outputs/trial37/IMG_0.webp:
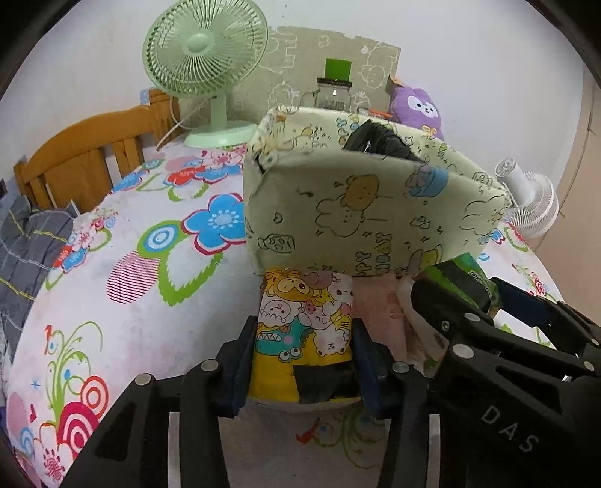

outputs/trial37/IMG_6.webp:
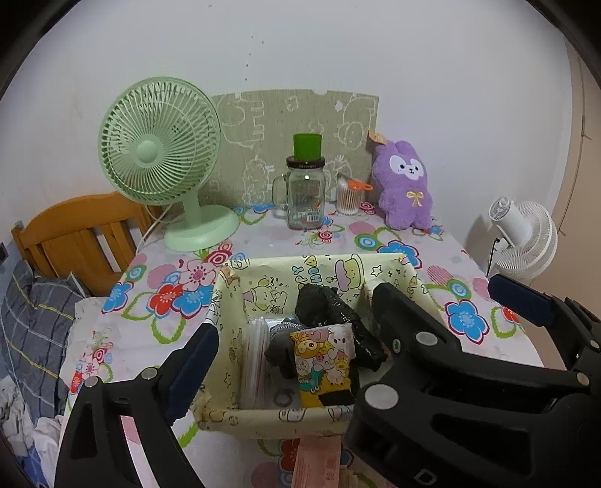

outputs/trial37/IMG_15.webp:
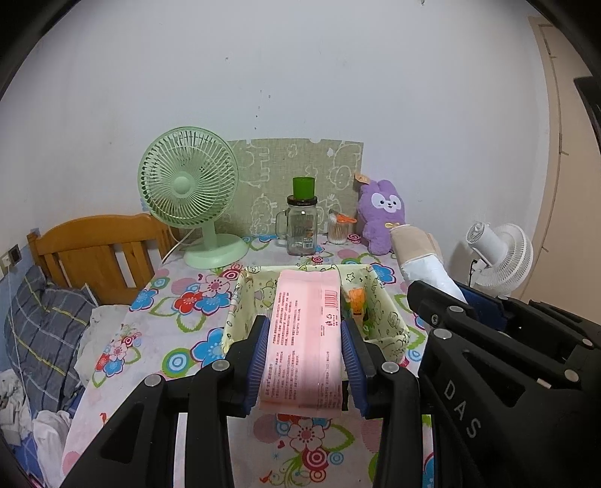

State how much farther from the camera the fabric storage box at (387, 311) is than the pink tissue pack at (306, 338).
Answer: Around 15.2 centimetres, I think.
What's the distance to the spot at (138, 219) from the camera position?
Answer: 57.0 centimetres.
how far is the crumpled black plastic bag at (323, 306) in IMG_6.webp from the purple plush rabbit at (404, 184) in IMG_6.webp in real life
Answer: About 36.7 centimetres, straight-line.
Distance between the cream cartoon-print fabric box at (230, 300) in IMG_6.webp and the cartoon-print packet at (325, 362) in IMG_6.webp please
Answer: Looks like 10.7 centimetres.
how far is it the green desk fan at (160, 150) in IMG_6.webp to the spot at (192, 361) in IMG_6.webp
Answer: ~30.1 centimetres
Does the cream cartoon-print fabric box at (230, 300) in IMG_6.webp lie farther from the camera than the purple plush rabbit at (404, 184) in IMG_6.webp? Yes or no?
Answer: no
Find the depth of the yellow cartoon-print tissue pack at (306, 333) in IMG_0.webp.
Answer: 10.4 centimetres.
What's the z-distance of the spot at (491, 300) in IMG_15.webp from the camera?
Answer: Looks like 9.2 centimetres.
